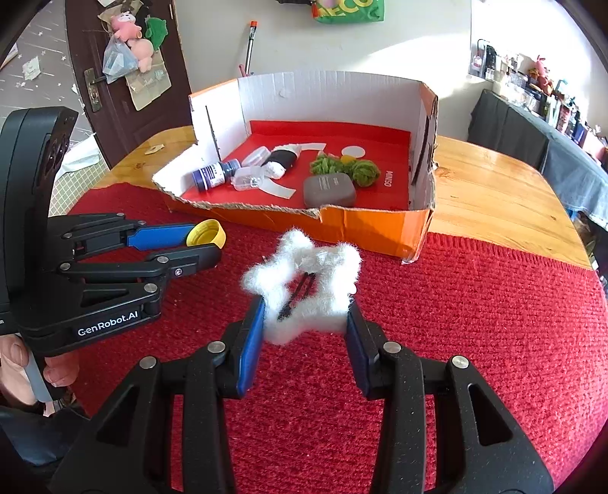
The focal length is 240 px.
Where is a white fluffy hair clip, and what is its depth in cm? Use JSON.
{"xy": [336, 265], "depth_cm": 11.3}
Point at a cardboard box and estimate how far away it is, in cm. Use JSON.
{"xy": [237, 114], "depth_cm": 33.3}
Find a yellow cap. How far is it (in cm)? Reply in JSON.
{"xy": [208, 232], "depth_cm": 17.5}
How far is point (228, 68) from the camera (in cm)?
114.3
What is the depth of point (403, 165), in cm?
26.9
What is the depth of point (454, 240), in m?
0.19
